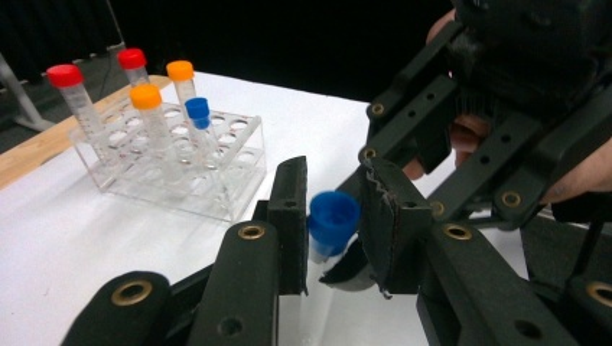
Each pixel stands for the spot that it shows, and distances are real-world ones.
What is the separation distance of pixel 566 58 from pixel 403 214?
3.34 inches

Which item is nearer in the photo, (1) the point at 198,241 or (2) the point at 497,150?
(2) the point at 497,150

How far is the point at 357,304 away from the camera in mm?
237

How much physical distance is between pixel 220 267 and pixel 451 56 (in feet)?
0.416

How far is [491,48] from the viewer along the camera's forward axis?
123 mm

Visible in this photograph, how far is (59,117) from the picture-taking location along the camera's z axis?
61.40 inches

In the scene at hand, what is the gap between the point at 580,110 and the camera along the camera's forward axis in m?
0.100

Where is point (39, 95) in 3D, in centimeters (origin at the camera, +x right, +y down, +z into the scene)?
(-148.0, -43.3, 172.8)

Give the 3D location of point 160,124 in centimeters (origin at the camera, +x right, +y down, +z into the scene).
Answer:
(-11.7, -3.9, 25.1)

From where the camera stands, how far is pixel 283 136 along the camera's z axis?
1.325 feet

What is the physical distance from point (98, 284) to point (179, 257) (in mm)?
62

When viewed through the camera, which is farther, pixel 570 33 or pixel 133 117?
pixel 133 117

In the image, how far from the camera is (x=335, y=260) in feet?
0.391

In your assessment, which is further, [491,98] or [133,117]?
[133,117]

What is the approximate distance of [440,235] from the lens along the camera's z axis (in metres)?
0.067

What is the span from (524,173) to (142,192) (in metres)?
0.319

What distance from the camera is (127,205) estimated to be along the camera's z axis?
309 millimetres

